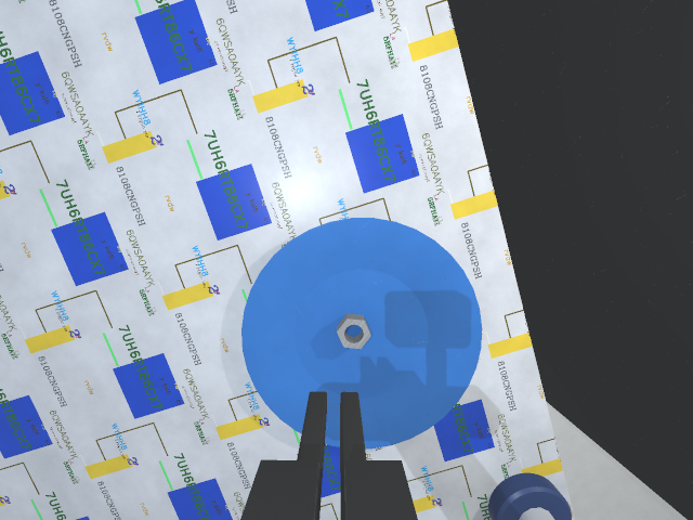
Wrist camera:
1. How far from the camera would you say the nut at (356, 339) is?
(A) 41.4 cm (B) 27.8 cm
B
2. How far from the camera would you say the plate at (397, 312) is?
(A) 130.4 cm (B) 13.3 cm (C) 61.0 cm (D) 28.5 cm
D
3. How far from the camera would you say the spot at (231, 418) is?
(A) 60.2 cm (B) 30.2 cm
B
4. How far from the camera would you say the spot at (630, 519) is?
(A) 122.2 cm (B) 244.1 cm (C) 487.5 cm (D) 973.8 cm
A
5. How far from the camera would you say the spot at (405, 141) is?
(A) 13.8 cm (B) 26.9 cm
B
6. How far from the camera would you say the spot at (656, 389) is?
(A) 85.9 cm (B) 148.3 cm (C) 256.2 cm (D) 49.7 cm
D
